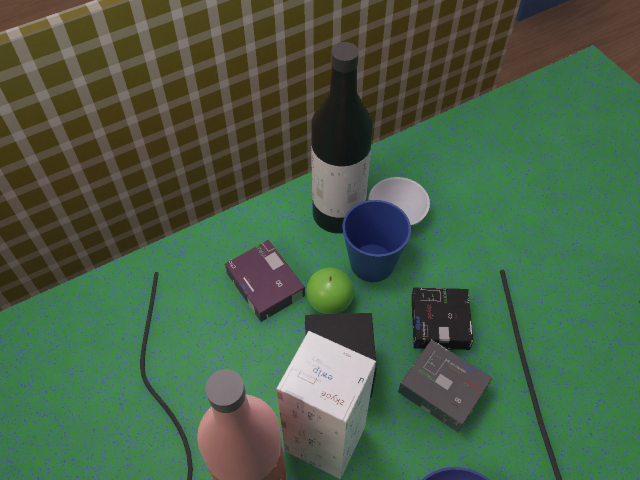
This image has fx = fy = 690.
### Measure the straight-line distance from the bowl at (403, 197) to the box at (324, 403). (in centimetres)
44.4 cm

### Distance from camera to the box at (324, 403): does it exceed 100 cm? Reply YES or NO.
NO

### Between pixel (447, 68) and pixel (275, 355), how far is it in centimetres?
76.2 cm

